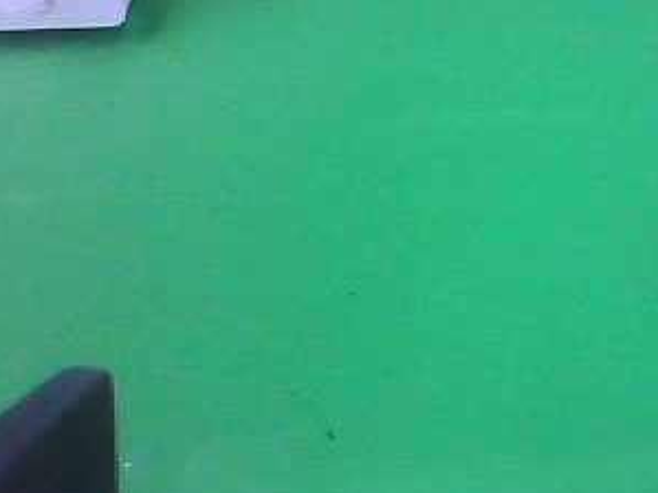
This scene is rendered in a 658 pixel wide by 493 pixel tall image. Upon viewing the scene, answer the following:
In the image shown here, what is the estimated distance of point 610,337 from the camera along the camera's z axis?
404mm

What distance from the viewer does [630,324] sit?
40.6 cm

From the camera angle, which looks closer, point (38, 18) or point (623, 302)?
point (623, 302)

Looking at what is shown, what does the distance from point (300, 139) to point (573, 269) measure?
13.4cm

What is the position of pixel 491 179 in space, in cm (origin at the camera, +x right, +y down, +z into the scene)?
(6.8, -2.8, 45.7)

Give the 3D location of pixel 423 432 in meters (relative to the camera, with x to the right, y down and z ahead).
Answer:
(0.033, 0.065, 0.388)

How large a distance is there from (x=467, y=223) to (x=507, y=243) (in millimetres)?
19

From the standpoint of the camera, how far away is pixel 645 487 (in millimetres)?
367

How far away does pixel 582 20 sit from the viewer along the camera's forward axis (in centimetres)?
51.4

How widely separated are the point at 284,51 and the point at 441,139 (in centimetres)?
9.3

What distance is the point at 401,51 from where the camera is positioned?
510 millimetres

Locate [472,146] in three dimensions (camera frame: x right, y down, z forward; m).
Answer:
(0.061, -0.043, 0.470)

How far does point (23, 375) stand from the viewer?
16.55 inches

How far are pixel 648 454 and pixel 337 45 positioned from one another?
0.243m

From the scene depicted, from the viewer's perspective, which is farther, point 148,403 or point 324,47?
point 324,47

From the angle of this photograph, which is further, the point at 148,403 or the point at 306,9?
the point at 306,9

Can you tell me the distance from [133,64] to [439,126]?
0.488ft

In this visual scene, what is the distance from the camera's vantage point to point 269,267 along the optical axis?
440 millimetres

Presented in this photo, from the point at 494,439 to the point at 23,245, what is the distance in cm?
20.5

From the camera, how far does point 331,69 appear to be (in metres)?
0.507

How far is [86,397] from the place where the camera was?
108 millimetres
